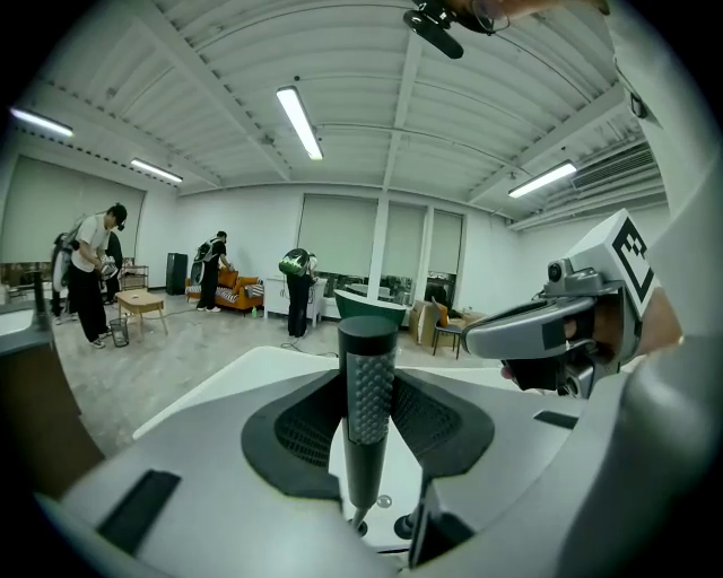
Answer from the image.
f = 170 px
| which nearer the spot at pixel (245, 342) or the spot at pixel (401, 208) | spot at pixel (245, 342) |
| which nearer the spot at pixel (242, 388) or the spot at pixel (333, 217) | spot at pixel (242, 388) |
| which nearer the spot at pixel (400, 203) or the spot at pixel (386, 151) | spot at pixel (386, 151) |
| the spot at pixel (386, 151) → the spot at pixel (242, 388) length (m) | 2.98 |
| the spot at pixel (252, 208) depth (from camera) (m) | 3.02 |
